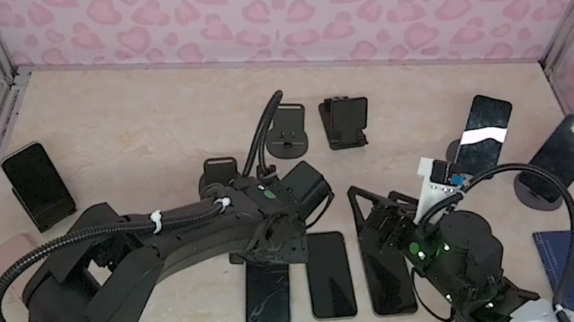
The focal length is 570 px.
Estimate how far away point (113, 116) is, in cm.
114.5
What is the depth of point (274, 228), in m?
0.668
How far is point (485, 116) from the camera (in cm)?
102.3
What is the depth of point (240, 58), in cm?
124.8
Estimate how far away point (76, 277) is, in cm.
52.3
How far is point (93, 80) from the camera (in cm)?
121.3
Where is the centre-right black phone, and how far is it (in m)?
(330, 271), 0.929 m
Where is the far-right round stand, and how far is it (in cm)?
(530, 197), 102.6 cm
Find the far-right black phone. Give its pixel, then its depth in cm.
(568, 150), 94.2 cm
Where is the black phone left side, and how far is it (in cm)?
(36, 187), 92.3 cm
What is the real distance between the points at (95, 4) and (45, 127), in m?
0.263
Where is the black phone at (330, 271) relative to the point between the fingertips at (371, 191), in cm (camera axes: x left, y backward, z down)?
5.1, -7.3, 14.0
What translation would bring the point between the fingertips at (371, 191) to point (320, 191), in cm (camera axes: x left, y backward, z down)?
8.8, 9.5, -1.3
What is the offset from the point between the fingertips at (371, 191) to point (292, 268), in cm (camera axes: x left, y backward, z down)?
11.4, -6.3, 13.3
